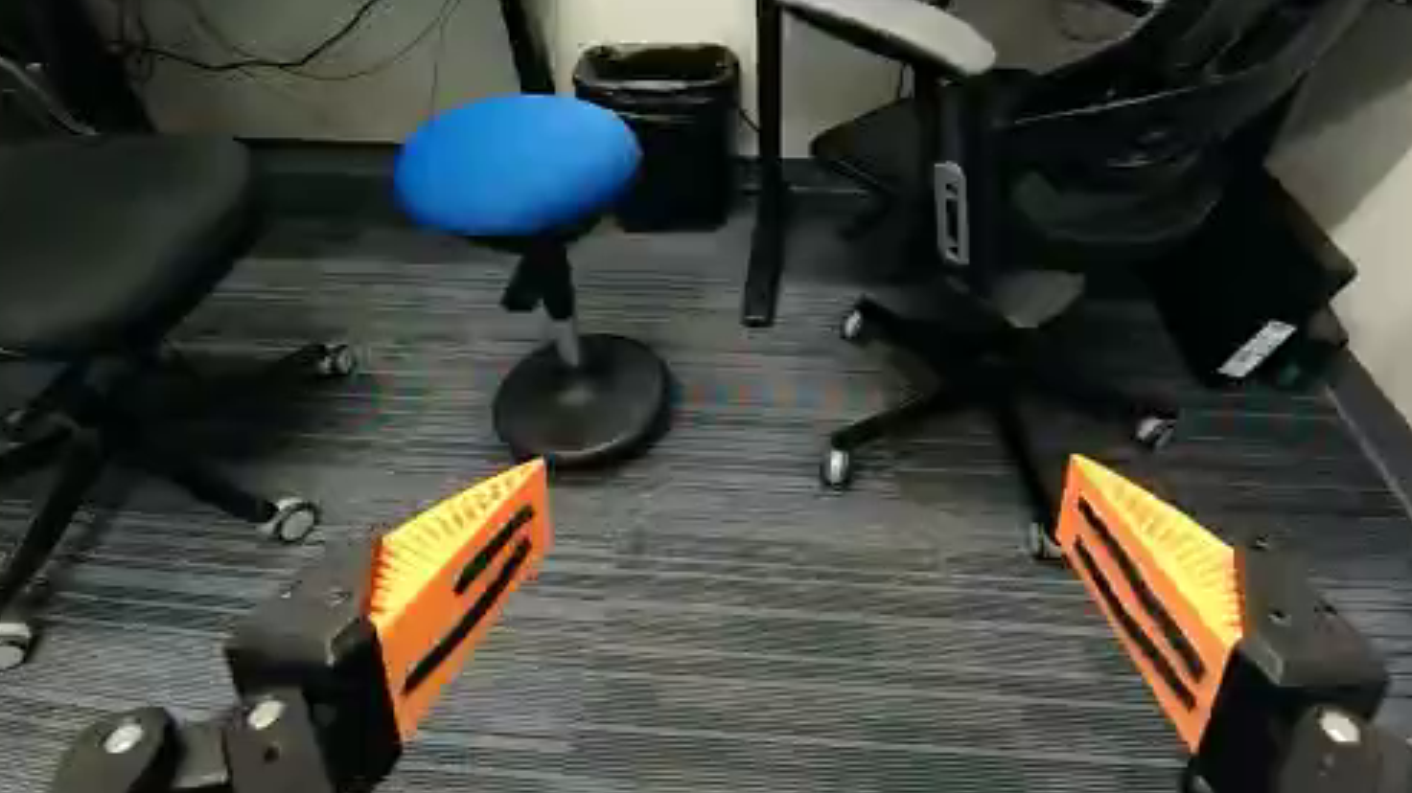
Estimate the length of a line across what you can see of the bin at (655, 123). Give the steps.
Physical span: about 46.4 cm
Endpoints: (655, 44), (655, 231)
Apparent span = 231 - 44 = 187 px
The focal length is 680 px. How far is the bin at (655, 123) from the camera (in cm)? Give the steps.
Depth = focal length * physical span / apparent span = 680 * 46.4 / 187 = 168.7 cm
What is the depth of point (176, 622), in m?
1.006
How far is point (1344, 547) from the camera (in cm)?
112.0
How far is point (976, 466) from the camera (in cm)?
124.5
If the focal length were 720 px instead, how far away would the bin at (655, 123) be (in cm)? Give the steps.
Depth = focal length * physical span / apparent span = 720 * 46.4 / 187 = 178.7 cm
